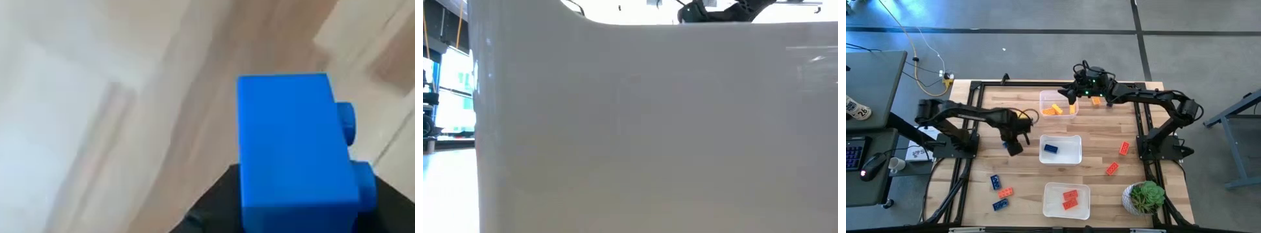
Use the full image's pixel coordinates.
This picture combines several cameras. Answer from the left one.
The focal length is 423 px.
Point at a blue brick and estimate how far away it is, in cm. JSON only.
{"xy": [291, 186], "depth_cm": 7.4}
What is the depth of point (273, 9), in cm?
14.7
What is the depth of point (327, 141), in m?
0.080
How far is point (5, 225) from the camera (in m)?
0.180
